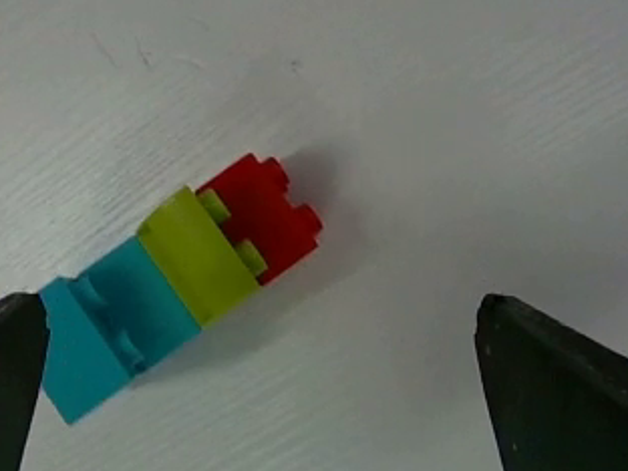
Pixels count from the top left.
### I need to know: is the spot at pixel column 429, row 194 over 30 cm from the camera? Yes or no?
No

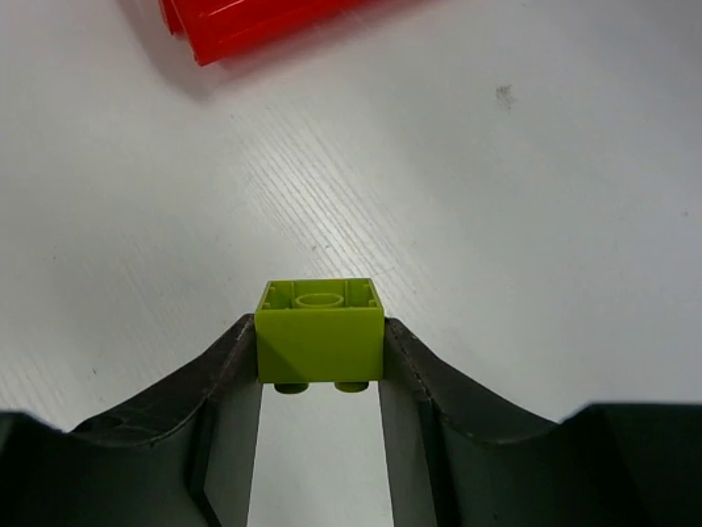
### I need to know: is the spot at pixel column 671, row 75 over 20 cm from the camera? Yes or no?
Yes

